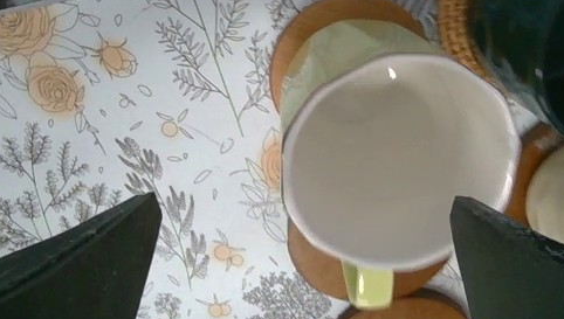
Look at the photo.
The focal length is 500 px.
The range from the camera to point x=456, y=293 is 349 millimeters.
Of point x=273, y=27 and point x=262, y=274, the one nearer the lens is point x=273, y=27.
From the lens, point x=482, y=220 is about 122 millimeters away.
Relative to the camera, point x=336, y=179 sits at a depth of 195 millimeters.
